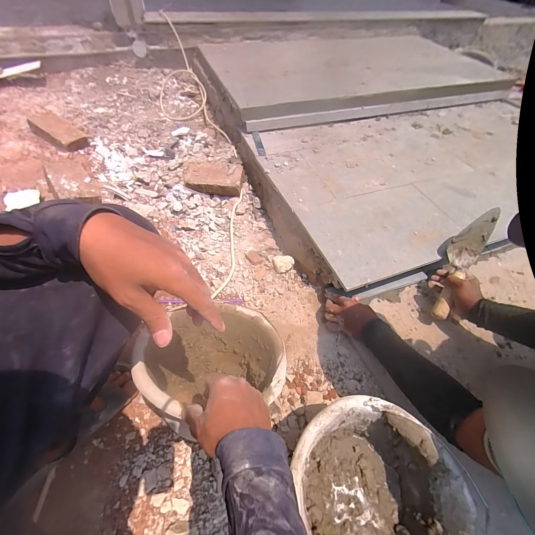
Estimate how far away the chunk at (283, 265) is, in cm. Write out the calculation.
Edges: (271, 262), (294, 262)
Physical size ≈ 7.3 cm
Size in the image = 294 - 271 = 23 px
Focal length ≈ 270 px
Depth = focal length * physical size / size in the image = 270 * 7.3 / 23 = 85.7 cm
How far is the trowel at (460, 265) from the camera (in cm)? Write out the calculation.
Edges: (493, 208), (435, 318)
Physical size ≈ 32.2 cm
Size in the image = sqrt((493 - 435)^2 + (318 - 208)^2) = 124 px
Depth = focal length * physical size / size in the image = 270 * 32.2 / 124 = 70.1 cm
